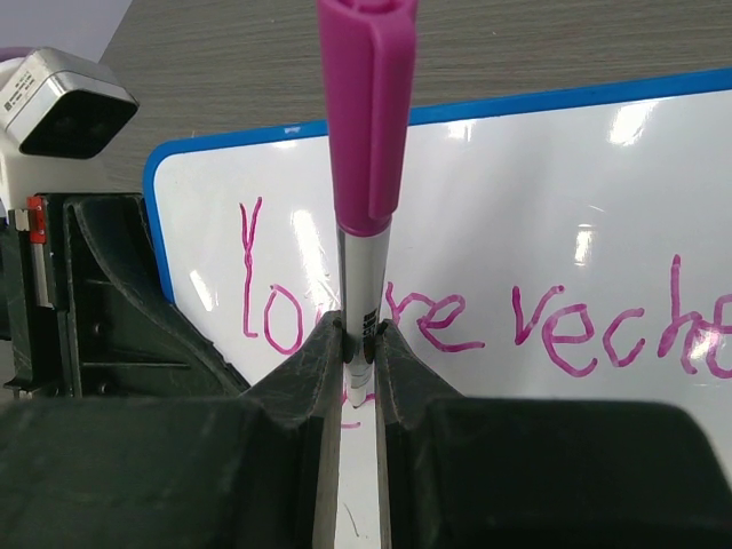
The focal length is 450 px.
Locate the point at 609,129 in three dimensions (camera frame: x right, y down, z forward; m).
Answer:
(0.073, -0.043, 0.134)

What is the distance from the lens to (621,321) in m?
0.145

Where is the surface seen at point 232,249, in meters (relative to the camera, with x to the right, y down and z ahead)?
(-0.058, -0.010, 0.193)

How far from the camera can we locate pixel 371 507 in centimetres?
21.4

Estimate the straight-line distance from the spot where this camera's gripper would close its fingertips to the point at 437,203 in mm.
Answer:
52

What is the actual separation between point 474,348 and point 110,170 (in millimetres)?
473

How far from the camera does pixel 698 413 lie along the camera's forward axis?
14.4 centimetres

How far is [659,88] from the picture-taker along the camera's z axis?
5.01 inches

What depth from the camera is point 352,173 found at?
0.200 ft

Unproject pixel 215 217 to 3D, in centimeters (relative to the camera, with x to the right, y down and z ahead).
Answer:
(-6.5, -2.4, 19.2)

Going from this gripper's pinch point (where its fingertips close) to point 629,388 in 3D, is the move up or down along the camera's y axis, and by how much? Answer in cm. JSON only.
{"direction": "down", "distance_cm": 2.1}

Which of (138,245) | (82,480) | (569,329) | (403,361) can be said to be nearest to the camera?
(82,480)

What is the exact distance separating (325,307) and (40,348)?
0.412 feet

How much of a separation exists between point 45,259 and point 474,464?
0.693ft

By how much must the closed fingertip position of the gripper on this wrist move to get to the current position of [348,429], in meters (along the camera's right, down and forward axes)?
(-0.006, 0.053, 0.054)

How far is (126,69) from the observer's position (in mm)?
546

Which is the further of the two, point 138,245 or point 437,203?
point 138,245

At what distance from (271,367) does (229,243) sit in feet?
0.194

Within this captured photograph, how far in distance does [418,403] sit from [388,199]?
3.6cm

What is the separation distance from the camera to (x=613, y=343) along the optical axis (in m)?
0.148

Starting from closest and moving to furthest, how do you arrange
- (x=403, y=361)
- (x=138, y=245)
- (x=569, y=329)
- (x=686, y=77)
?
(x=403, y=361), (x=686, y=77), (x=569, y=329), (x=138, y=245)

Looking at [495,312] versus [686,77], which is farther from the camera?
[495,312]

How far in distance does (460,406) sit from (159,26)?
658 millimetres

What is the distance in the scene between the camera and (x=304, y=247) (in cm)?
18.2

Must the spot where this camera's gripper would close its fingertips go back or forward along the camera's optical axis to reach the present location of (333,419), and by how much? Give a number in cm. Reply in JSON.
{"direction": "back", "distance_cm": 5.9}

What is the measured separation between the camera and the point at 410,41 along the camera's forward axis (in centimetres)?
4.6

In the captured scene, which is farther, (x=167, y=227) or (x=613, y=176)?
(x=167, y=227)
